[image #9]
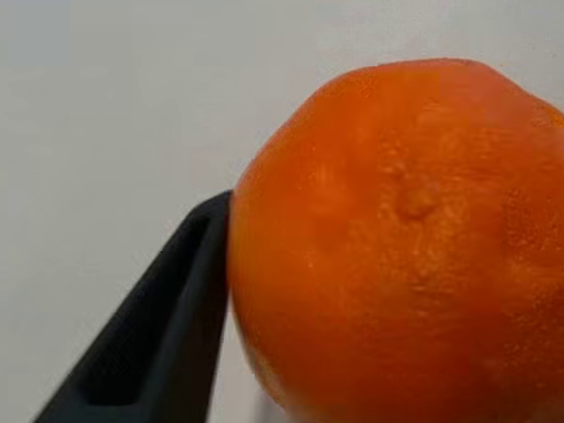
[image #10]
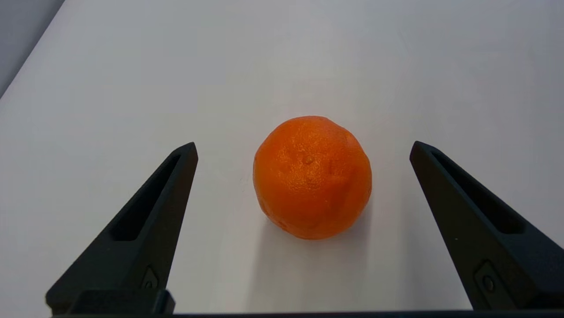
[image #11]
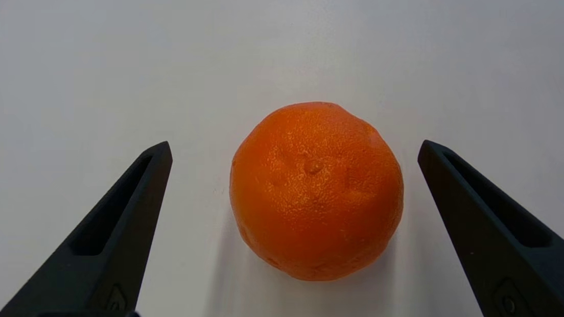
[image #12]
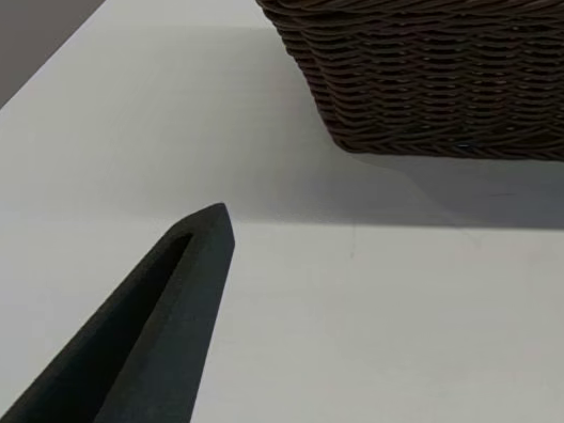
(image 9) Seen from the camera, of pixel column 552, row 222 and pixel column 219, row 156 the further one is pixel column 219, row 156.
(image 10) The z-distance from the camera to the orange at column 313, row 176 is 148 mm.
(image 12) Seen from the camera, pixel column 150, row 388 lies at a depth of 88 mm.
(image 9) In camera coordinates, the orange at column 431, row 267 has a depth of 74 mm.
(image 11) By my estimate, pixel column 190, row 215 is 191 mm from the camera.
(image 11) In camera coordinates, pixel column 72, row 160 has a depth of 216 mm.
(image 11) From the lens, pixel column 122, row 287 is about 76 mm away.
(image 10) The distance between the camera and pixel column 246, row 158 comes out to 239 mm.
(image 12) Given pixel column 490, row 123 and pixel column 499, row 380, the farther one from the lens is pixel column 490, row 123.
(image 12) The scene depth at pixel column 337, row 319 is 270 mm.
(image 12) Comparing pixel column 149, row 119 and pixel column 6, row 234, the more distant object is pixel column 149, row 119.
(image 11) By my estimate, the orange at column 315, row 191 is 112 mm from the camera.
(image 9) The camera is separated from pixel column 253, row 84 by 193 mm.
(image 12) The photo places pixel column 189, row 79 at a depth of 444 mm.
